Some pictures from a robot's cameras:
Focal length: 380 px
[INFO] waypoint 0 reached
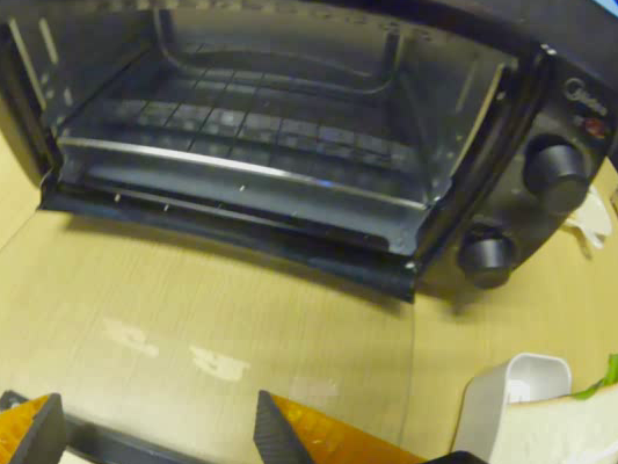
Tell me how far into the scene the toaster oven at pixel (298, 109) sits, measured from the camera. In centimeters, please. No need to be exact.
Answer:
33 cm
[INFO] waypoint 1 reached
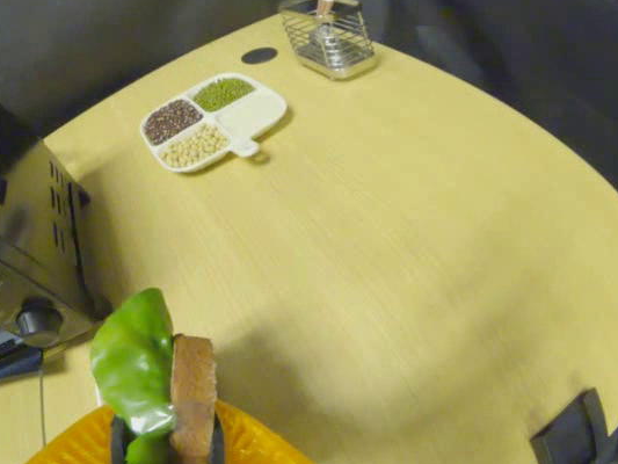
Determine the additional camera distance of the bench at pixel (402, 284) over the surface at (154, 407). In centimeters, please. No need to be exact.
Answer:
17 cm
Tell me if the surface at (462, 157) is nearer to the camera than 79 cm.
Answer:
Yes
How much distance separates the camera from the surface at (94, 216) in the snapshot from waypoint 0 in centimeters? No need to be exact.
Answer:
23 cm
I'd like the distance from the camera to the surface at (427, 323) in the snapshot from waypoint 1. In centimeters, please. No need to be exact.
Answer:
25 cm
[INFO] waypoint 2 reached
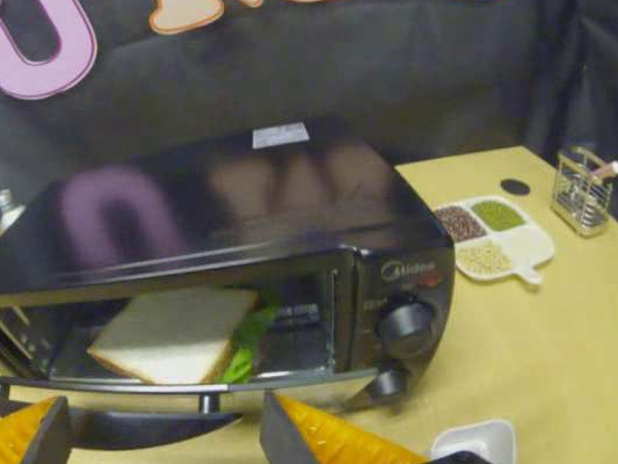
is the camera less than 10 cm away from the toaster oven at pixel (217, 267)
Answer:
No
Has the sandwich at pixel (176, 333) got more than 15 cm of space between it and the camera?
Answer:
Yes
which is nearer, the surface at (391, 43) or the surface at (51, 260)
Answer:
The surface at (51, 260)
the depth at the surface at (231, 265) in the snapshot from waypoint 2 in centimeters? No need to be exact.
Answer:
19 cm
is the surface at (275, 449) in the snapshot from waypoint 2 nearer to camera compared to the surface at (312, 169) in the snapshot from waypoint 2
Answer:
Yes
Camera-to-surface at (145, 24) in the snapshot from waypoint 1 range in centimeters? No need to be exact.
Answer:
51 cm
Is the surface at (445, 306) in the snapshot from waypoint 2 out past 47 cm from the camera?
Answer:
No
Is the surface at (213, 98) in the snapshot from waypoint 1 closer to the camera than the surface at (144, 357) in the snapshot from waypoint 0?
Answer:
No
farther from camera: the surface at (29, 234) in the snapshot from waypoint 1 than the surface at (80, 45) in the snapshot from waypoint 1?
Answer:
No
